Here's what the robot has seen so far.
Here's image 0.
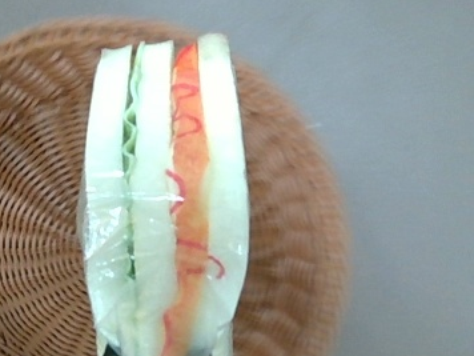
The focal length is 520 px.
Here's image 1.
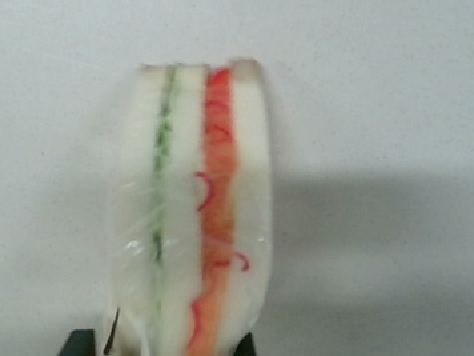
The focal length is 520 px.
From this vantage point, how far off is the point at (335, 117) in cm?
Approximately 21.4 cm.
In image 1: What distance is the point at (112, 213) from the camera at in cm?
Approximately 15.9 cm.
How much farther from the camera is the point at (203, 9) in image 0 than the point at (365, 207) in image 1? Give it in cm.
12.8 cm.
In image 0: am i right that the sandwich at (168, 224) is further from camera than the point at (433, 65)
No.
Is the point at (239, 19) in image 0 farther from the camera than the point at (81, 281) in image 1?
Yes.
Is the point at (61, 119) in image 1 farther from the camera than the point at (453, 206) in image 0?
No.
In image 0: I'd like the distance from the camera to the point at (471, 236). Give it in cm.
Approximately 37.1 cm.
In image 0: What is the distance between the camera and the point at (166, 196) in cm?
Approximately 13.3 cm.
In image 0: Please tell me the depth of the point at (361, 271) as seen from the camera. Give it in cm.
Approximately 37.2 cm.
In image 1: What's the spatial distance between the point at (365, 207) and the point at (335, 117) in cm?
Approximately 4.0 cm.
